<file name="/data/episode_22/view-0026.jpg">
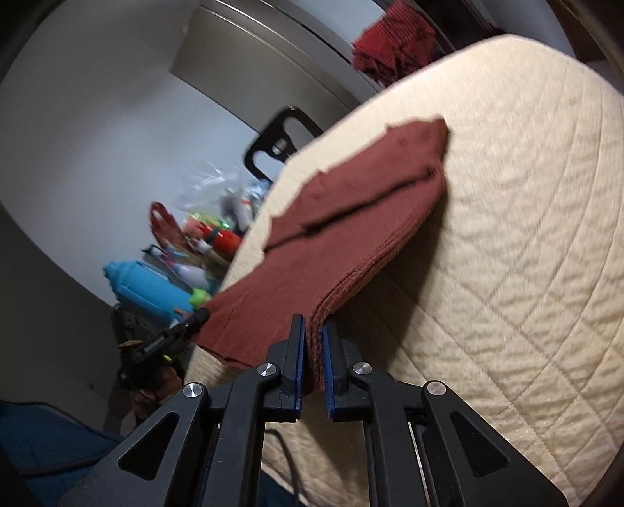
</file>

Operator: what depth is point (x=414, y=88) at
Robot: 39.4 cm
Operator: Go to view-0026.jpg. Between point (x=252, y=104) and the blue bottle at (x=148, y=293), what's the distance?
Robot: 123.0 cm
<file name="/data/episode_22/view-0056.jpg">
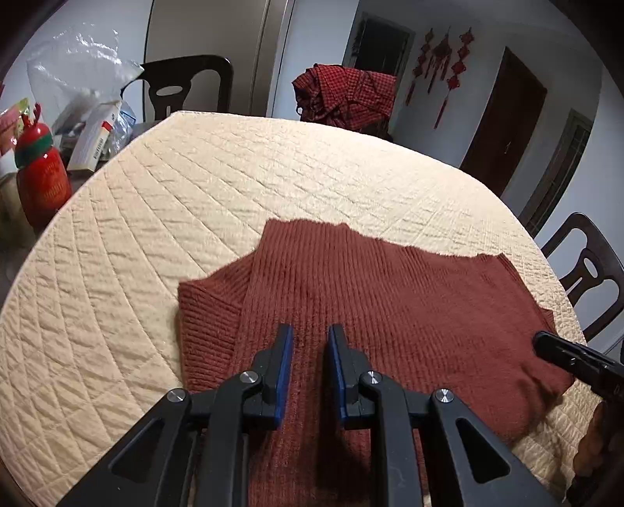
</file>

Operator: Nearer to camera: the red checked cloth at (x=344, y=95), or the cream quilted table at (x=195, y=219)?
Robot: the cream quilted table
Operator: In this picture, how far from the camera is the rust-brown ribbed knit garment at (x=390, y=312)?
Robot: 15.8 cm
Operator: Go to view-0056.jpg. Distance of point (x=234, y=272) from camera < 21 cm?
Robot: yes
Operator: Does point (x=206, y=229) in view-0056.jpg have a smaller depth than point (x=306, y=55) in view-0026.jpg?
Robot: yes
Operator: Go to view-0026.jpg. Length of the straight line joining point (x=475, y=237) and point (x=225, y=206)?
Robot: 85.9 cm
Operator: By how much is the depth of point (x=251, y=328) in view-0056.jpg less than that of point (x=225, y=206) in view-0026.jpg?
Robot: 72.7 cm
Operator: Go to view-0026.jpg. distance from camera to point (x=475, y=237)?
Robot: 15.5 cm
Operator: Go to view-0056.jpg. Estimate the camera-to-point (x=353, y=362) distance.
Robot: 9.1 cm
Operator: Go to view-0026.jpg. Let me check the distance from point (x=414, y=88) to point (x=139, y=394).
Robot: 75.0 cm
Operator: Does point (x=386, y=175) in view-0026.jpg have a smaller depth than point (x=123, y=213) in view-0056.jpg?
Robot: no
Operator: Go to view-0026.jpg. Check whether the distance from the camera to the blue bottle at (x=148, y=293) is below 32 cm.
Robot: no
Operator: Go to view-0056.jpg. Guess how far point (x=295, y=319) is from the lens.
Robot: 14.1 cm
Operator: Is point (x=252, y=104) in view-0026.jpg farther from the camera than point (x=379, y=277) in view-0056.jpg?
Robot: yes
